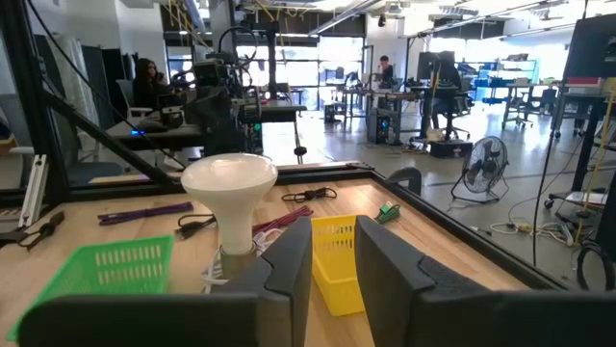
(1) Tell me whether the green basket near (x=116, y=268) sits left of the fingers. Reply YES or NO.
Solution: YES
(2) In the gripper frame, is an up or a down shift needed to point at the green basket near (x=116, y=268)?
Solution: down
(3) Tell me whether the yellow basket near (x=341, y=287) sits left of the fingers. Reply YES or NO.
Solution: NO
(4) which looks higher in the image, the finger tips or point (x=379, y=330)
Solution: the finger tips
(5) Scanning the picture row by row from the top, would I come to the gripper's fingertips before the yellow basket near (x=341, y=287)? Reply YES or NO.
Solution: YES
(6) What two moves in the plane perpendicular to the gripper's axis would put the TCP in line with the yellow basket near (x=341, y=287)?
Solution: right: 1.1 in / down: 6.7 in
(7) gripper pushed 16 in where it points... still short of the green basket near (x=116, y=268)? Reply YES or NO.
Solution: NO
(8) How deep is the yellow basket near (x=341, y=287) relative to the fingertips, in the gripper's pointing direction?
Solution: about 6.7 in
